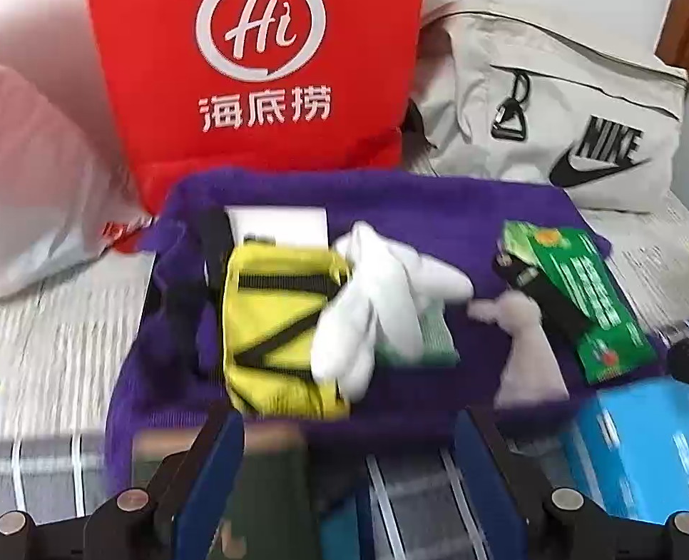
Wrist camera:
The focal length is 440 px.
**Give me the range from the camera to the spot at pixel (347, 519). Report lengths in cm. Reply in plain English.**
About 20.4 cm.

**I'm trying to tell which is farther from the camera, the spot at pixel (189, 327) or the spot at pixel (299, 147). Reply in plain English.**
The spot at pixel (299, 147), I'd say.

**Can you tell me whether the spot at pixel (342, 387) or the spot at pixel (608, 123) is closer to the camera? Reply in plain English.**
the spot at pixel (342, 387)

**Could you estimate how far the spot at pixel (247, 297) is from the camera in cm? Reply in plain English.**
About 23.7 cm from the camera.

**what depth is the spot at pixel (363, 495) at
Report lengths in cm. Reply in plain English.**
Approximately 21.3 cm.

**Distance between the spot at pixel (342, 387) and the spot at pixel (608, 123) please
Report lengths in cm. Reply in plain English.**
About 34.1 cm, straight-line.

